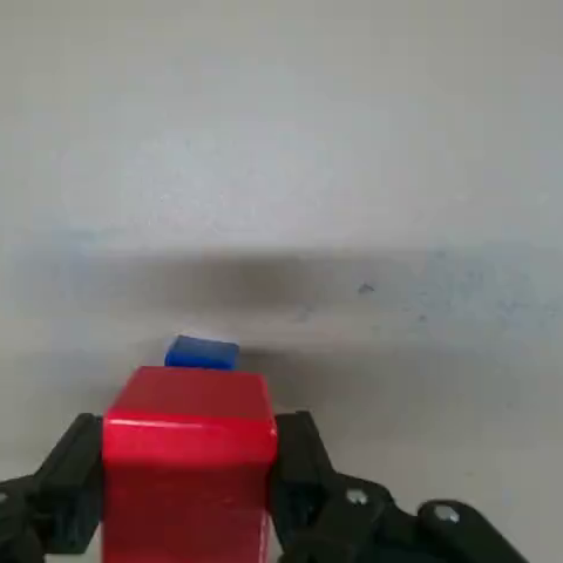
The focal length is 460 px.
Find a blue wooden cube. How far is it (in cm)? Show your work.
Position in the image: (201, 353)
Edges: (168, 350), (238, 355)
Apparent span = √((238 − 168)² + (355 − 350)²) = 70 px
Physical span ≈ 3.4 cm
Depth = focal length × physical span / apparent span = 460 × 3.4 / 70 = 22.3 cm
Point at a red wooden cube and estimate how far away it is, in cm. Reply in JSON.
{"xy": [189, 463], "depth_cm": 12.0}
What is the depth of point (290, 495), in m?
0.107
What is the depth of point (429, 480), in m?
0.237
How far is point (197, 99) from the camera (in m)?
0.218
